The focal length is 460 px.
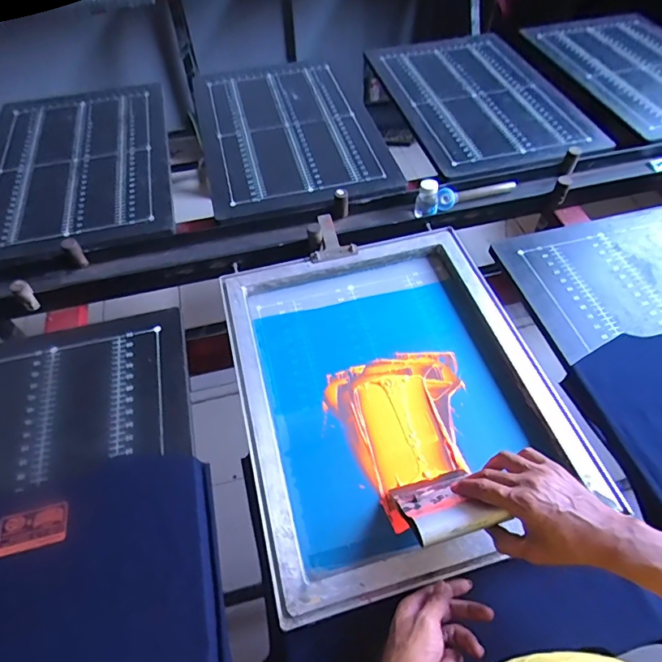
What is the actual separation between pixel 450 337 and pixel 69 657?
62.3cm

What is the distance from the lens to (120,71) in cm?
207.7

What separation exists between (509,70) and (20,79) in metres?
2.051

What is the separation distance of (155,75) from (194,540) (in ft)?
7.130

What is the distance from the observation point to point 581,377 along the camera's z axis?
0.654 meters

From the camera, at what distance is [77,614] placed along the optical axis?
53.3 cm

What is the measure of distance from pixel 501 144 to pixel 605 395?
61.6cm

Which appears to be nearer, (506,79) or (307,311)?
(307,311)

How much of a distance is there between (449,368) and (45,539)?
0.571 m

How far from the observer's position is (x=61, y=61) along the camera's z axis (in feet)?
6.653

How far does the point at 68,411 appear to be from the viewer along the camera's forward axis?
25.83 inches

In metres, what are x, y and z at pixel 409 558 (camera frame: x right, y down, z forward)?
(0.086, 0.250, 0.508)

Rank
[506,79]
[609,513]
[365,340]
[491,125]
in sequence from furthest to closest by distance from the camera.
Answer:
1. [506,79]
2. [491,125]
3. [365,340]
4. [609,513]

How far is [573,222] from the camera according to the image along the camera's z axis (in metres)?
0.883

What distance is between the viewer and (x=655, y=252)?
2.616 feet

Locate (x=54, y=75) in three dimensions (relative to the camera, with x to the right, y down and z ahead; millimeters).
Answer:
(-1227, -1137, 2052)

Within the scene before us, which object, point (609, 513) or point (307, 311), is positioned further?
point (307, 311)

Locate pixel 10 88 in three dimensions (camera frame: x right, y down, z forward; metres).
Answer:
(-1.407, -1.062, 2.025)

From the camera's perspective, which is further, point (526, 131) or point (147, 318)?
point (526, 131)

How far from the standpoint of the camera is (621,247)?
0.802 metres

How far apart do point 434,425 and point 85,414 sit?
48.6 cm

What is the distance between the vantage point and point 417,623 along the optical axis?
0.430 metres

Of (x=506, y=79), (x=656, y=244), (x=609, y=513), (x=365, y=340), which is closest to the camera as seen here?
(x=609, y=513)
